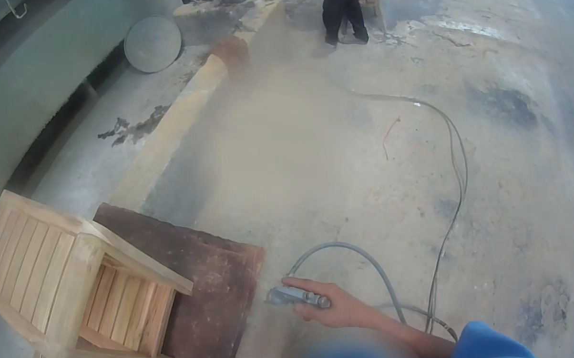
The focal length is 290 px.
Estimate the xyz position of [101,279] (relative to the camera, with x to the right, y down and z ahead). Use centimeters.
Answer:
(-56.7, 33.7, 74.7)

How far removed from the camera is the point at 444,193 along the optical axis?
5.076 ft

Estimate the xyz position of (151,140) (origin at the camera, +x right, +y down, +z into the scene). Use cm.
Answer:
(-68.3, -18.3, 136.3)

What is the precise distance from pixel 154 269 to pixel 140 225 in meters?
0.415

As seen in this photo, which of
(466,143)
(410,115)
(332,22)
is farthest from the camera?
(332,22)

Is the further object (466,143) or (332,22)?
(332,22)

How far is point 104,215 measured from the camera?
1035 mm

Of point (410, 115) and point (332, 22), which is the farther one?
point (332, 22)

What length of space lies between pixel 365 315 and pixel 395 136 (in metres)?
1.556

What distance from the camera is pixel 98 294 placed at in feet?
2.380

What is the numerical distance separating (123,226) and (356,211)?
3.844ft

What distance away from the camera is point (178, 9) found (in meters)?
2.393

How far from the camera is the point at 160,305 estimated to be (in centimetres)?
69.5

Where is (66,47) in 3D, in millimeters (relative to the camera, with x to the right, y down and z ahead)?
(-1846, -1032, 1738)

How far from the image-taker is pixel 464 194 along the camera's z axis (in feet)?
4.890

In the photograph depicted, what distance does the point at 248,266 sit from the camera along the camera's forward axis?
85.4 cm

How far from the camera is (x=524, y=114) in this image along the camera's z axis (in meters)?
1.723

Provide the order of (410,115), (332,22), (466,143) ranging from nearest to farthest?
(466,143), (410,115), (332,22)

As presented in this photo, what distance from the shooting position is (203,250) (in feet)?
2.987

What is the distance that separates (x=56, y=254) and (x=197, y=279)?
0.485 m

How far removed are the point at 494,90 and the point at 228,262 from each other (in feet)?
7.669

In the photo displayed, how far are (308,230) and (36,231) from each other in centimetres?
130.2
